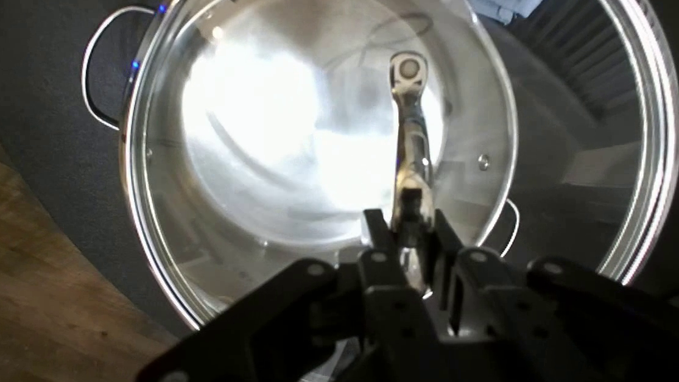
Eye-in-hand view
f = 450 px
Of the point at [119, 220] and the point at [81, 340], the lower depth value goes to the point at [119, 220].
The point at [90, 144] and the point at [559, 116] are 0.409 m apart.
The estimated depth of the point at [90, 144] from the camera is 0.368 m.
